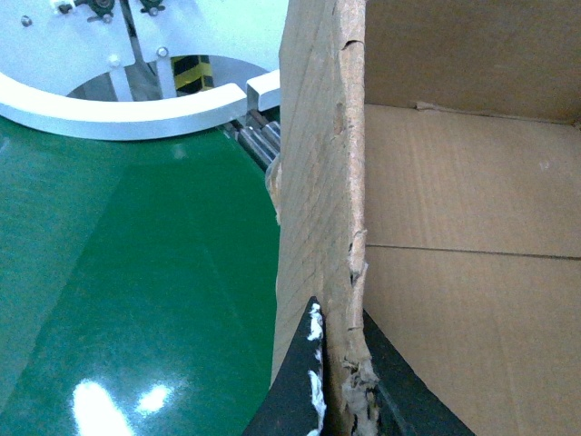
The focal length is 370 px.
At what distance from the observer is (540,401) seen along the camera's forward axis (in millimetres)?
246

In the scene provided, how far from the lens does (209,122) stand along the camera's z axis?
49.1 centimetres

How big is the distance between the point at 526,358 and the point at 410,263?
103 mm

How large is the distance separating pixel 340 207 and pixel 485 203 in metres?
0.283

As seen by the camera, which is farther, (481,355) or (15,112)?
(15,112)

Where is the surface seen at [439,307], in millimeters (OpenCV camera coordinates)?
(103, 59, 267)

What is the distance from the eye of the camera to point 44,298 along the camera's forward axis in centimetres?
35.0

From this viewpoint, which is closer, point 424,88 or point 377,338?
point 377,338

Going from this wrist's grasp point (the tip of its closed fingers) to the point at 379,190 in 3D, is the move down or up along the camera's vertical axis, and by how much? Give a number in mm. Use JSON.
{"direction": "up", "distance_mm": 53}

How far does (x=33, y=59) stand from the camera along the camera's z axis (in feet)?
2.110

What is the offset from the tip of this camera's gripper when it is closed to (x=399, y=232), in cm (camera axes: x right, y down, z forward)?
(7.2, -1.8, 19.0)

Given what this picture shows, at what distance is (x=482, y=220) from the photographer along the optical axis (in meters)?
0.308

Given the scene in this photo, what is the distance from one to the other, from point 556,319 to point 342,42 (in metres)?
0.287

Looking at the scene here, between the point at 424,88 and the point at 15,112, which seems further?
the point at 15,112

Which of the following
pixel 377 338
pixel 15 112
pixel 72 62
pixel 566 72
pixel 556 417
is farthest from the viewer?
pixel 72 62

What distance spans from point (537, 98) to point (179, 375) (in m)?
0.417

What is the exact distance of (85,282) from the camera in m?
0.360

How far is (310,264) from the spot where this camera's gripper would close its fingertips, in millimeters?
15

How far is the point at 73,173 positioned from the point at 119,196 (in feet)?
0.242

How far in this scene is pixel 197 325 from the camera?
0.347m

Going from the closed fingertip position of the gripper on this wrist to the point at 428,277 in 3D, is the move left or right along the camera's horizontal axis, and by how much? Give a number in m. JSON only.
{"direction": "right", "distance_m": 0.090}

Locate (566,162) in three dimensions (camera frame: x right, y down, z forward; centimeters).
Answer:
(26.4, -6.3, 35.6)

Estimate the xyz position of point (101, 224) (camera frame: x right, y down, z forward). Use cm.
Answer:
(-21.7, -0.2, 40.0)

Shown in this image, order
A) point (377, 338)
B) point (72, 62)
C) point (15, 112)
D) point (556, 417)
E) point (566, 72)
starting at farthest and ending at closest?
point (72, 62) > point (15, 112) > point (566, 72) > point (556, 417) > point (377, 338)

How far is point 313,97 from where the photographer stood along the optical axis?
117mm

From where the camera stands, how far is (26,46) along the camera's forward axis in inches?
25.17

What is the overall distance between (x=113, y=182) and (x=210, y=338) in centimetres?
22.8
